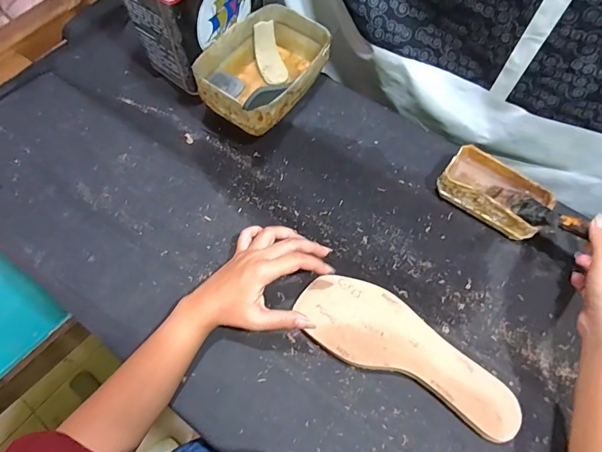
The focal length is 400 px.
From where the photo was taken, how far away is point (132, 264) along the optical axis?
1.526ft

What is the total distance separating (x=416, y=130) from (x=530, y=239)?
21.1 centimetres

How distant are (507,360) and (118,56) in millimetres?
685

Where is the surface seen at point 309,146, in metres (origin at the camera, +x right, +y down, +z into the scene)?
(0.012, -0.111, 0.556)

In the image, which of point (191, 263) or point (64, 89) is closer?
point (191, 263)

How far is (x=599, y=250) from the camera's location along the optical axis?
0.372 m

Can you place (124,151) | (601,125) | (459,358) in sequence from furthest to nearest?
(601,125)
(124,151)
(459,358)

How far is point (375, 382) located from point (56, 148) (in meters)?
0.495

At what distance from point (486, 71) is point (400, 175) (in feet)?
0.902

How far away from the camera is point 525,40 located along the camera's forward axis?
1.846ft

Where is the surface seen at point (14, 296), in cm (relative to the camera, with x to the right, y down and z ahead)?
(-51.5, 12.6, 72.0)

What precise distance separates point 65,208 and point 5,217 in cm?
7.0

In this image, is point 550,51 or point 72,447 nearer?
point 72,447

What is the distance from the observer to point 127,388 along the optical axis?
0.373 metres

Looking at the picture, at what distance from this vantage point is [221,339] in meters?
0.430

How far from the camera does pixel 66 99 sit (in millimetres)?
563

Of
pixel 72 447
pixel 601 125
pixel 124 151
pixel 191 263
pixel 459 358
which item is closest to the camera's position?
pixel 72 447

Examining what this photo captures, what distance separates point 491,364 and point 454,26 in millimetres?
499

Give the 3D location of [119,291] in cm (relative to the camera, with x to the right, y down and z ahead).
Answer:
(-20.3, 7.3, 44.8)

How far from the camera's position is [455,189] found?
18.97 inches

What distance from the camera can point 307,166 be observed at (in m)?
0.558

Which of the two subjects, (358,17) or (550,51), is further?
(358,17)

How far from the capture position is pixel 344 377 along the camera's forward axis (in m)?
0.420
